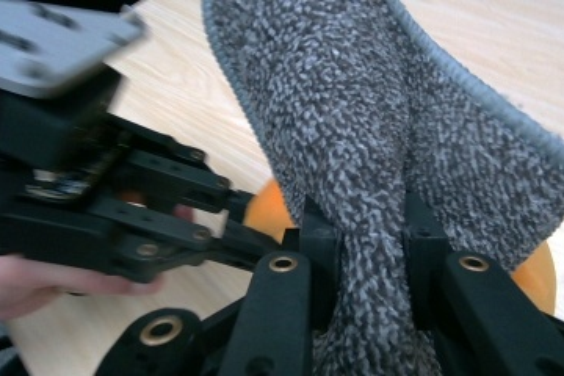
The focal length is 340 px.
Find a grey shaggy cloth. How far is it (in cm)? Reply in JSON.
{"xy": [378, 121], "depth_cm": 8.7}
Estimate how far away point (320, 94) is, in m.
0.09
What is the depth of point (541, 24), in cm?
34.6
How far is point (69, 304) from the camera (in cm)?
23.8
